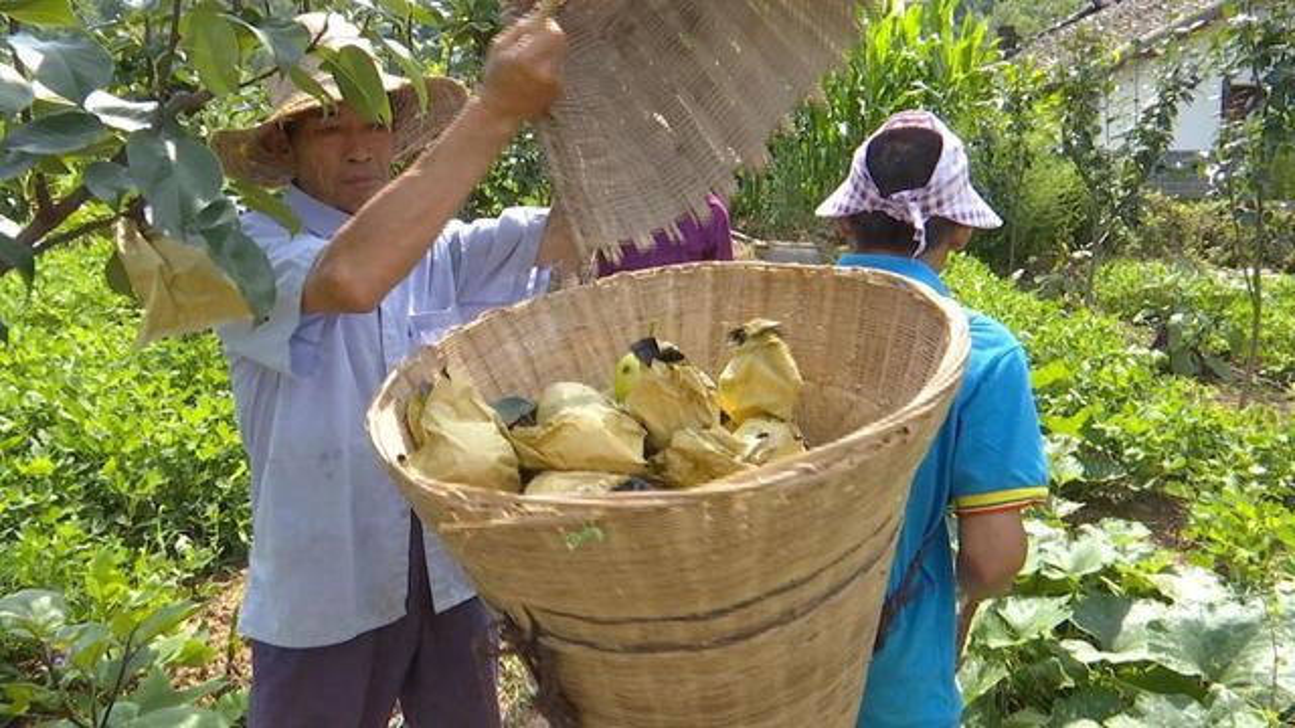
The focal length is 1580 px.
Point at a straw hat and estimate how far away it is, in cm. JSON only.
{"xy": [298, 102], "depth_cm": 219.0}
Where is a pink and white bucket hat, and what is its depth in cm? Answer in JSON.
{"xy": [921, 199], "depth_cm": 213.7}
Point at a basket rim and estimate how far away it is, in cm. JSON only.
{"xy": [735, 480], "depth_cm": 149.7}
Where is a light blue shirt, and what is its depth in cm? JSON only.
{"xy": [324, 423], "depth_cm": 217.6}
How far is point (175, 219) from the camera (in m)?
1.49
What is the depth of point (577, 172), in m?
2.07
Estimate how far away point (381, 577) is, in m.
2.26
